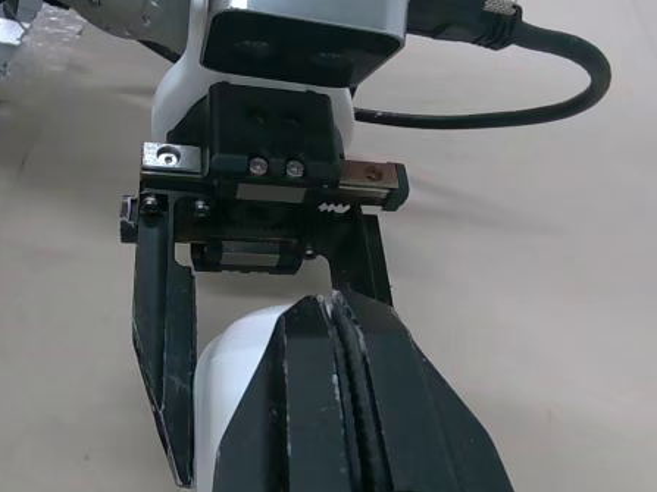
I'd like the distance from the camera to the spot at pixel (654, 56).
Around 400 mm
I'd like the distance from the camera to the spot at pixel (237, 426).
Around 65 mm
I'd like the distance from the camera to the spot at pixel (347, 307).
Around 83 mm
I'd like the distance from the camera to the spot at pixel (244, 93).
Around 146 mm
